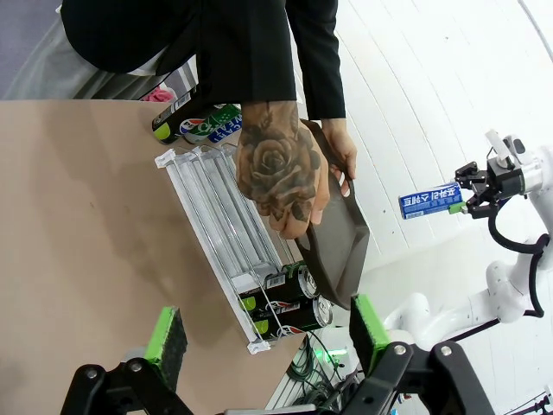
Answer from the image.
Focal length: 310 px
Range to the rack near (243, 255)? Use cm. 60.0 cm
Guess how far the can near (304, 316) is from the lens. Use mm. 479 mm
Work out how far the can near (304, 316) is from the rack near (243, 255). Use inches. 7.1 in
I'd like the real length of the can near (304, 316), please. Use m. 0.133 m
